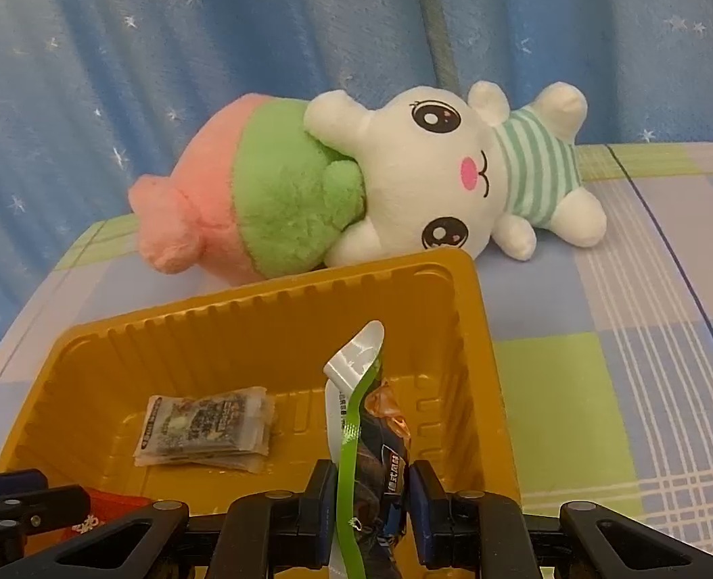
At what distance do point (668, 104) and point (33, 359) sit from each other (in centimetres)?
67.9

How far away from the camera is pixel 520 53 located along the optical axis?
1.563 ft

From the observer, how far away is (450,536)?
87mm

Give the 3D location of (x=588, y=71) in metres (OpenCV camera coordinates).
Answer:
(0.244, -0.242, 0.467)

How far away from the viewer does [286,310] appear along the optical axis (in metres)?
0.27

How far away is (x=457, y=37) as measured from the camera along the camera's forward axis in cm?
43.9

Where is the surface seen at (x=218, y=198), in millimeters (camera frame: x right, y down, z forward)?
(-87, -59, 309)

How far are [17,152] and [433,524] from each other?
0.77m

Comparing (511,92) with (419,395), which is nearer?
(419,395)

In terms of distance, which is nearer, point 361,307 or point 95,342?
point 361,307

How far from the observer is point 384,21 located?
0.41 metres

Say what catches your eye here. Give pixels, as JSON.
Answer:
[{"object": "upright snack pouch", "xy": [354, 425]}]

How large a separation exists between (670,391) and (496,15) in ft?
1.25

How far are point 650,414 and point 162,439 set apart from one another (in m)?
0.27

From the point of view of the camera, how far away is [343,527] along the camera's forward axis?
0.11 meters

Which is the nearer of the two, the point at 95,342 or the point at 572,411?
the point at 572,411

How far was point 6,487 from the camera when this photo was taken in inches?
7.02

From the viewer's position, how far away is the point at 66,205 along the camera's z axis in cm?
66.4
